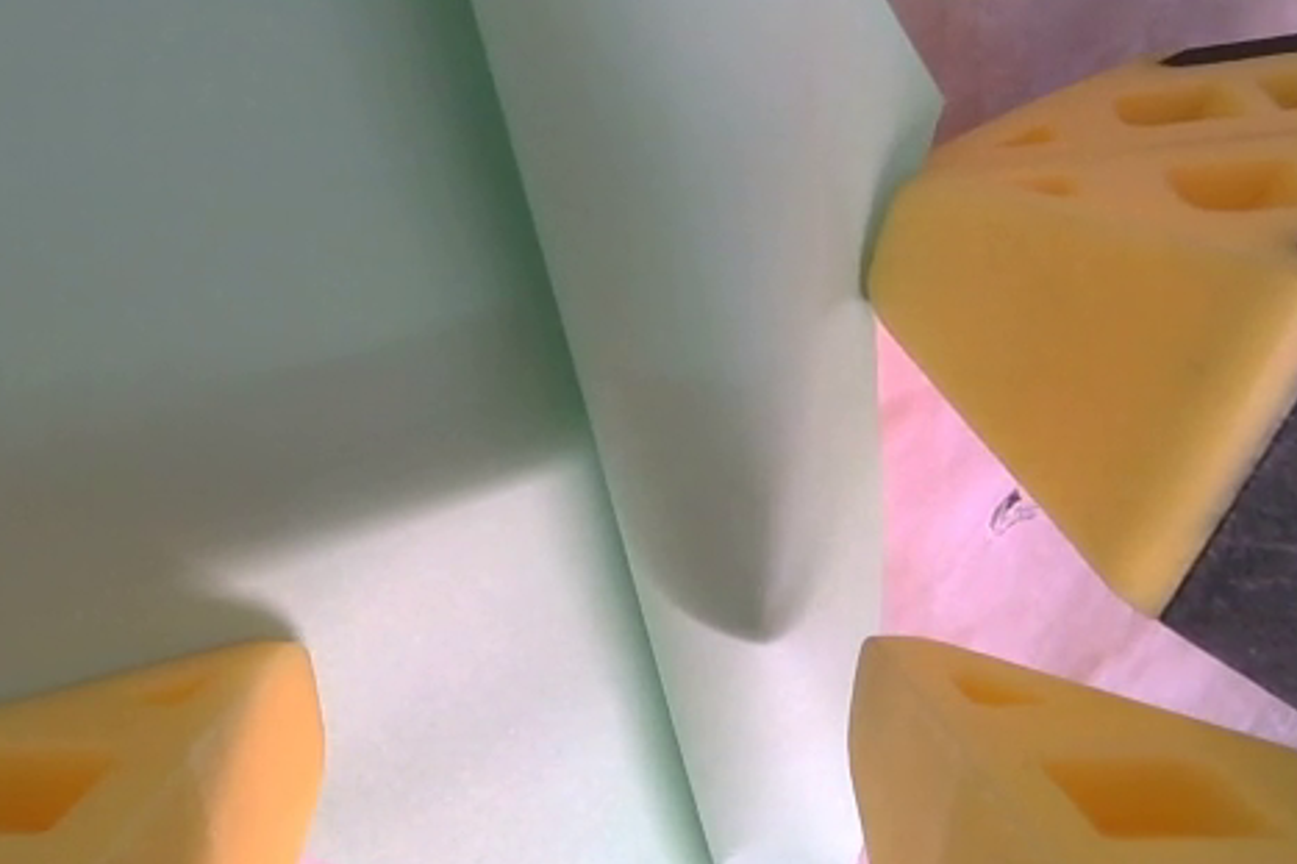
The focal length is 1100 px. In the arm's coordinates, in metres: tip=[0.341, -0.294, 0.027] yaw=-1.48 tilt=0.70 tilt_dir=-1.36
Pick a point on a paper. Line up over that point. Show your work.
Paper: pixel (143, 329)
Spot straight below the gripper: (488, 610)
Offset right in the picture ≈ -0.028 m
Offset up in the picture ≈ 0.036 m
Picture right, in the arm's axes = (cos(yaw), sin(yaw)) = (cos(-1.48), sin(-1.48)) = (0.091, -0.996)
Picture up, in the arm's axes = (-sin(yaw), cos(yaw)) = (0.996, 0.091)
Move = offset right * picture right + offset up * picture up = -0.028 * (0.091, -0.996) + 0.036 * (0.996, 0.091) = (0.033, 0.031) m
New position = tip + move = (0.341, -0.294) + (0.033, 0.031) = (0.374, -0.263) m
Length of the move = sqrt(0.033^2 + 0.031^2) = 0.045 m
Lined up already (within 0.02 m)? 0.045 >= 0.02, so no
